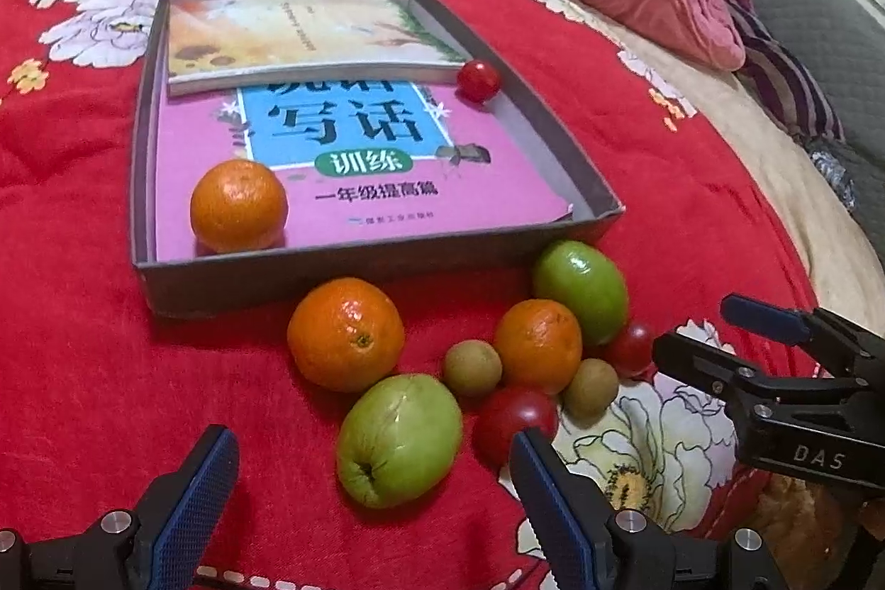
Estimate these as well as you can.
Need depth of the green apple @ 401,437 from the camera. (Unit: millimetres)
Depth: 130 millimetres.

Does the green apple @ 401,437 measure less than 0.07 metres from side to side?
yes

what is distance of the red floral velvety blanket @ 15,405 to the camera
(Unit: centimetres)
12.1 centimetres, roughly.

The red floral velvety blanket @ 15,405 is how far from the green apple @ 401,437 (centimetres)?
The distance is about 14.5 centimetres.

